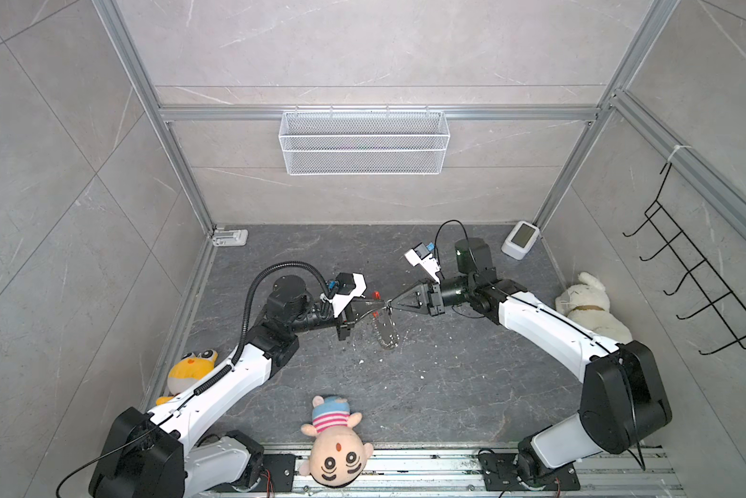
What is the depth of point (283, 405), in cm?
84.5
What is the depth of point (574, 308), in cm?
94.3
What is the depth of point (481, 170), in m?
1.11
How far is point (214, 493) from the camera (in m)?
0.72
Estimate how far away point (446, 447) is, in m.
0.80
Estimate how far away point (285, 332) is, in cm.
61.6
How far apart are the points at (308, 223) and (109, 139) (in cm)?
62.1
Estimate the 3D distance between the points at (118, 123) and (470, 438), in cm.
110.2
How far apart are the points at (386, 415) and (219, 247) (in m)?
0.75
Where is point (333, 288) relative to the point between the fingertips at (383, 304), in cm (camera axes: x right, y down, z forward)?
-9.2, -4.4, -11.5
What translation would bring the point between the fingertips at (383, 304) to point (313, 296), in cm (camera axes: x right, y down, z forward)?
-13.0, -2.6, -8.7
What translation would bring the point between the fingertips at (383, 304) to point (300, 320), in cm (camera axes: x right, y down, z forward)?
-15.5, 1.9, -7.2
